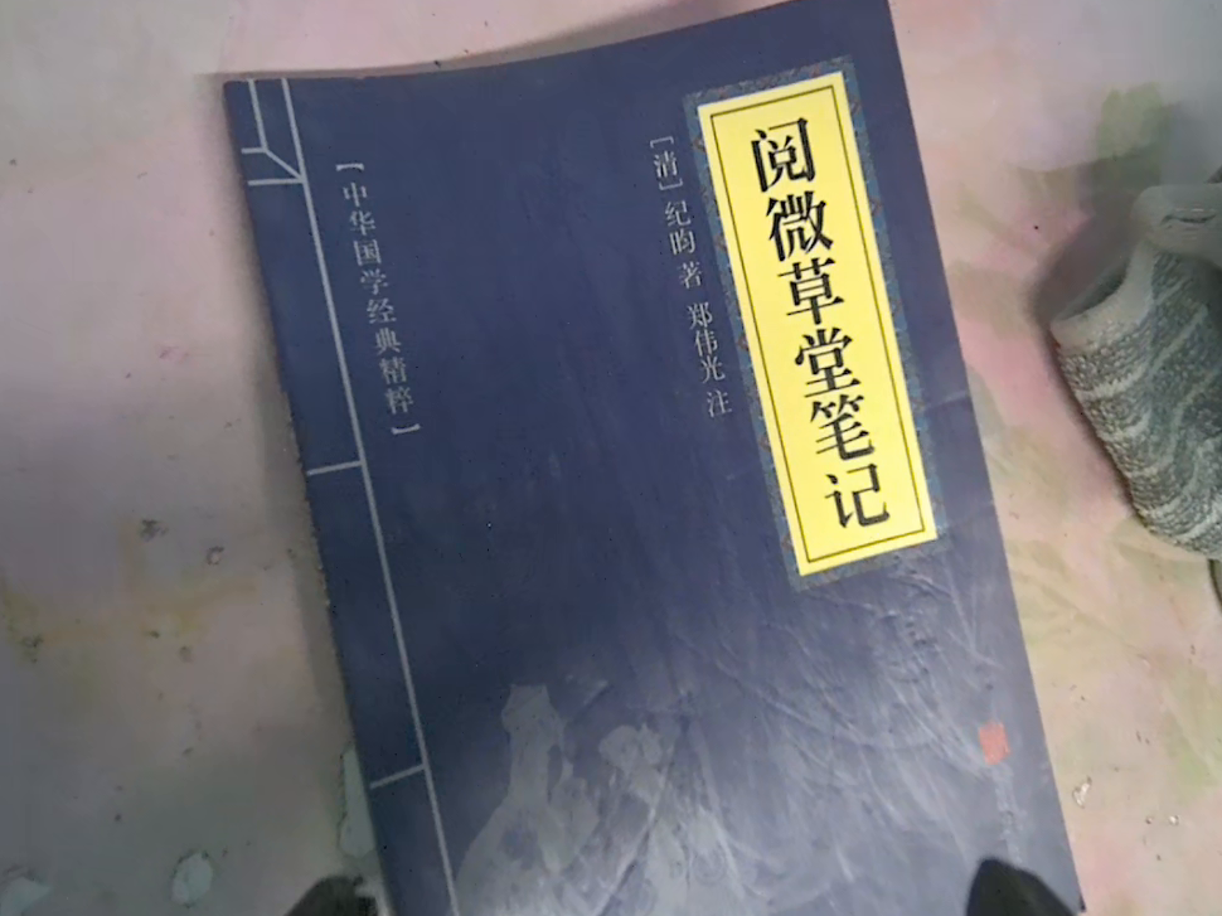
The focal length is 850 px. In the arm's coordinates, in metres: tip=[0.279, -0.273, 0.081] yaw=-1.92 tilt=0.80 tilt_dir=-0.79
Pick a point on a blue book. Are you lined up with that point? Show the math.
Blue book: at (601, 513)
Going straight down, the gripper lands at: (535, 790)
Offset right in the picture ≈ 0.010 m
Offset up in the picture ≈ 0.044 m
Picture right, in the arm's axes = (cos(yaw), sin(yaw)) = (cos(-1.92), sin(-1.92)) = (-0.342, -0.940)
Picture up, in the arm's axes = (-sin(yaw), cos(yaw)) = (0.940, -0.342)
Move = offset right · picture right + offset up · picture up = 0.010 · (-0.342, -0.940) + 0.044 · (0.940, -0.342) = (0.038, -0.024) m
Target = tip + move = (0.279, -0.273) + (0.038, -0.024) = (0.317, -0.297) m
Distance to move = √(0.038² + (-0.024)²) = 0.045 m
Lined up (within 0.02 m)? 0.045 ≥ 0.02, so no
